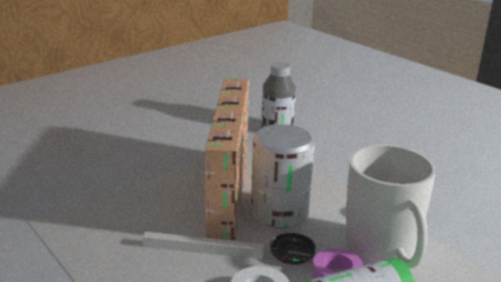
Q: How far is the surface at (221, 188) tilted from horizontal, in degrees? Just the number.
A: 90
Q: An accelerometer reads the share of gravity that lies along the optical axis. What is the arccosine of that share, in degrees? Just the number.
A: 63
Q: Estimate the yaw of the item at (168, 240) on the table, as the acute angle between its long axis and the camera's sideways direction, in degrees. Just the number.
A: 8
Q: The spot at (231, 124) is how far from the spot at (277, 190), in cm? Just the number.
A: 9
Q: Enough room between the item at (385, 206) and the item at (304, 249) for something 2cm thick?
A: yes
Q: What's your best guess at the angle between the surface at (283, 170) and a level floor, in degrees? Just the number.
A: 90
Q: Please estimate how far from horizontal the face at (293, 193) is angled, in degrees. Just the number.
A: 90
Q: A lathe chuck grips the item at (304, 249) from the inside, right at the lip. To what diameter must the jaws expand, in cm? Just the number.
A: 5
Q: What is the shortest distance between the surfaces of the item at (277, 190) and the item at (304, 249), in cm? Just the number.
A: 2
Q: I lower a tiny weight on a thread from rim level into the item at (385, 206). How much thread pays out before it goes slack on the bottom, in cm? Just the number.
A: 11
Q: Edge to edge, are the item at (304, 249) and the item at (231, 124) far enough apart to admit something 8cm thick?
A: no
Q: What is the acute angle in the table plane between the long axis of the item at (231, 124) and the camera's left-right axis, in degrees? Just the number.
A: 87
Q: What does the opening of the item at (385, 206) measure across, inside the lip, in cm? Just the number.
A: 9
